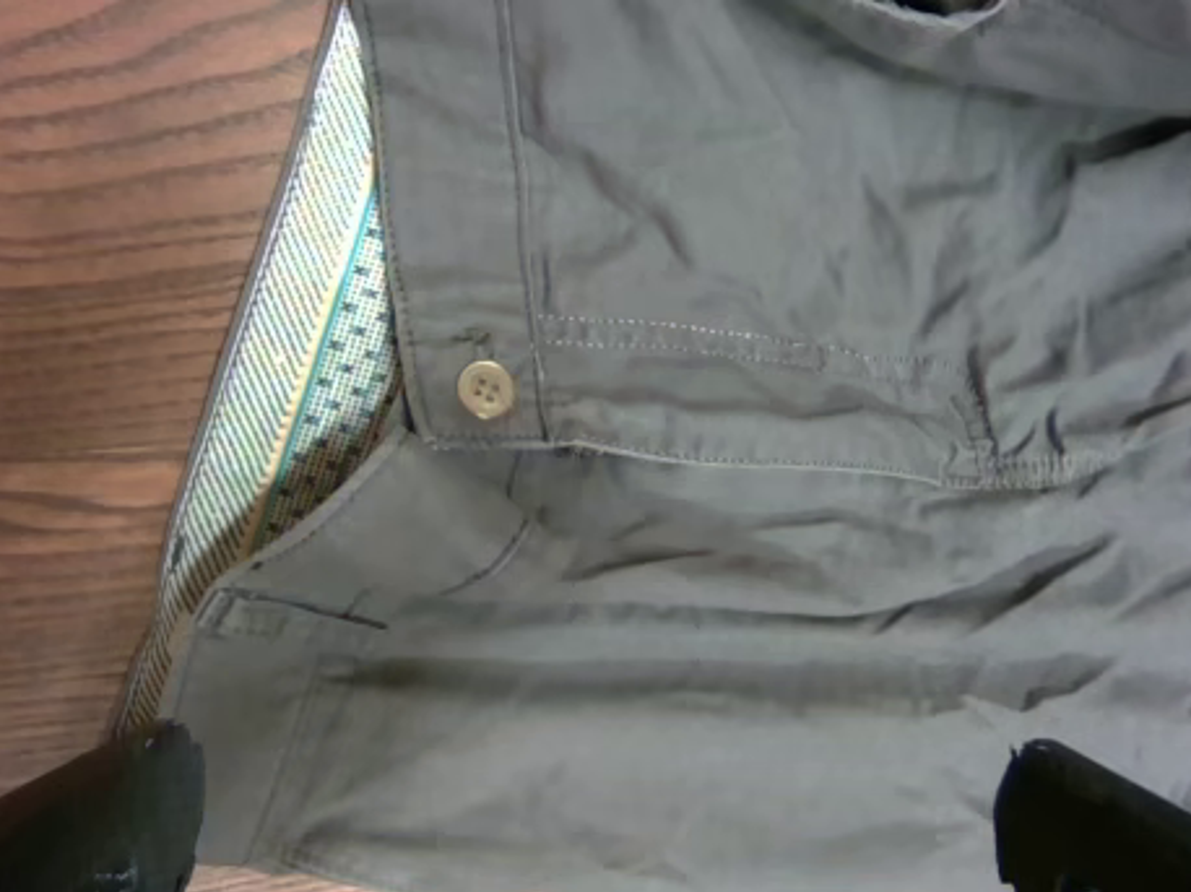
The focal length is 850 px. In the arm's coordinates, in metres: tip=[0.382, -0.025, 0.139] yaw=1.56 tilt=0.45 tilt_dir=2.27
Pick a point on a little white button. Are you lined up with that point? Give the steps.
Little white button: pixel (484, 378)
Where the gripper would land: (423, 511)
Error right in the image ≈ 0.018 m
Error up in the image ≈ 0.035 m
Image right, in the arm's axes = (cos(yaw), sin(yaw)) = (cos(1.56), sin(1.56)) = (0.011, 1.000)
Image up, in the arm's axes = (-sin(yaw), cos(yaw)) = (-1.000, 0.011)
Move = error right × image right + error up × image up = 0.018 × (0.011, 1.000) + 0.035 × (-1.000, 0.011) = (-0.035, 0.018) m
New position = tip + move = (0.382, -0.025) + (-0.035, 0.018) = (0.347, -0.007) m
Distance to move = √((-0.035)² + 0.018²) = 0.039 m
Lined up (within 0.02 m)? 0.039 ≥ 0.02, so no
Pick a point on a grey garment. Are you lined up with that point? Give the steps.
Grey garment: pixel (895, 511)
Where the gripper would land: (423, 511)
Error right in the image ≈ 0.153 m
Error up in the image ≈ -0.008 m
Image right, in the arm's axes = (cos(yaw), sin(yaw)) = (cos(1.56), sin(1.56)) = (0.011, 1.000)
Image up, in the arm's axes = (-sin(yaw), cos(yaw)) = (-1.000, 0.011)
Move = error right × image right + error up × image up = 0.153 × (0.011, 1.000) + (-0.008) × (-1.000, 0.011) = (0.010, 0.153) m
New position = tip + move = (0.382, -0.025) + (0.010, 0.153) = (0.392, 0.128) m
Distance to move = √(0.010² + 0.153²) = 0.153 m
Lined up (within 0.02 m)? 0.153 ≥ 0.02, so no
